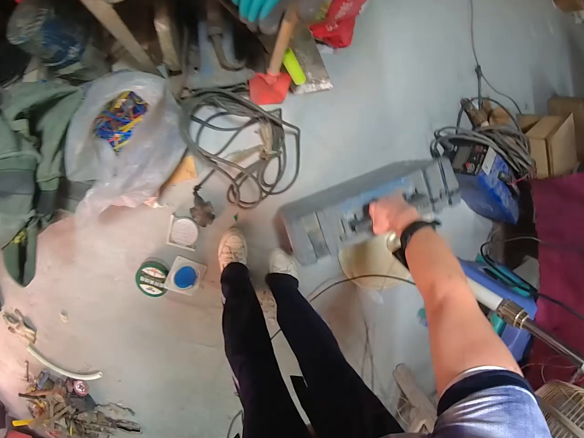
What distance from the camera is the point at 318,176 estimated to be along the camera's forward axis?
2.906 ft

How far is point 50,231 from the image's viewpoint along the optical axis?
671mm

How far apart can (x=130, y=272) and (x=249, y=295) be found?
418mm

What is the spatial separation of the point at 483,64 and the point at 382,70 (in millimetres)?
621

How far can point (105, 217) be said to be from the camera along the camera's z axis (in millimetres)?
726

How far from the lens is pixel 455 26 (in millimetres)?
883

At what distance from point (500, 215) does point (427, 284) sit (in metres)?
0.877

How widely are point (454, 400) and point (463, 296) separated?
121mm

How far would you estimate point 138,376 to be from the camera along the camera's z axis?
0.929 metres

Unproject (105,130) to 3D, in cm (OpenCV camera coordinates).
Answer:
(-41.5, -18.8, 50.7)

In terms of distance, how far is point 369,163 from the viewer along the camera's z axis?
0.926 meters

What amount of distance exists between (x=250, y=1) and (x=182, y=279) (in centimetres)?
76.1

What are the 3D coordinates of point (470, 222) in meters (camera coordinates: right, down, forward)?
(0.828, 0.025, 1.132)

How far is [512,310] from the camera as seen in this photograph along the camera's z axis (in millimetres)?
465

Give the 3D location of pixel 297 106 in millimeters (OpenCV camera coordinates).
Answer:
(14, -338, 811)

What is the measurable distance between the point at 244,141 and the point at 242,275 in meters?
0.390

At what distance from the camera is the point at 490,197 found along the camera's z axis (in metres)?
0.846

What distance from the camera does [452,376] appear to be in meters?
0.200
